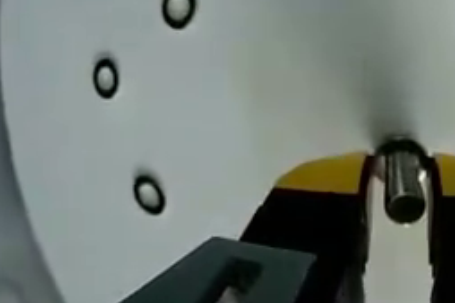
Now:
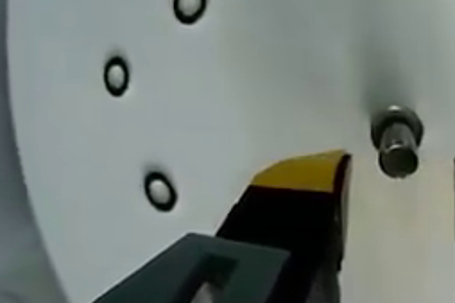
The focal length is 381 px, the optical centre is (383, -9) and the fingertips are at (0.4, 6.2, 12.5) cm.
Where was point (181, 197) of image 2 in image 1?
[169, 201]
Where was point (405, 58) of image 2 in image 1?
[402, 67]
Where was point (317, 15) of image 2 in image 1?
[310, 24]
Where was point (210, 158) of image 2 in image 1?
[203, 164]
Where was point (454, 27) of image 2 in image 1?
out of view
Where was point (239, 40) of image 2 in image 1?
[228, 45]
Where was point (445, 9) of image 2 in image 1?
[445, 20]
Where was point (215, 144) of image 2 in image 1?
[204, 152]
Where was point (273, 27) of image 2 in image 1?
[263, 35]
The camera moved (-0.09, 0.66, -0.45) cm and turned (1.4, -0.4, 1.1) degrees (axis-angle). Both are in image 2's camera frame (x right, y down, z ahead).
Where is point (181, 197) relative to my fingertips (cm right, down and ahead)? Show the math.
In image 1: (169, 201)
Lens distortion: too large to triangulate
Depth ≈ 12.8 cm
Right of the camera ≈ -8.6 cm
Down from the camera ≈ 8.8 cm
From the fingertips = (right, down, depth) − fingertips = (-8.6, 8.8, 12.8) − (0.4, 6.2, 12.5) = (-9.0, 2.6, 0.3) cm
Between the fingers? no
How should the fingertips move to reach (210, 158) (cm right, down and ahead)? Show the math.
In image 1: (203, 164)
Lens distortion: too large to triangulate
Depth ≈ 13.3 cm
Right of the camera ≈ -7.0 cm
Down from the camera ≈ 6.8 cm
From the fingertips = (right, down, depth) − fingertips = (-7.0, 6.8, 13.3) − (0.4, 6.2, 12.5) = (-7.4, 0.6, 0.8) cm
Between the fingers? no
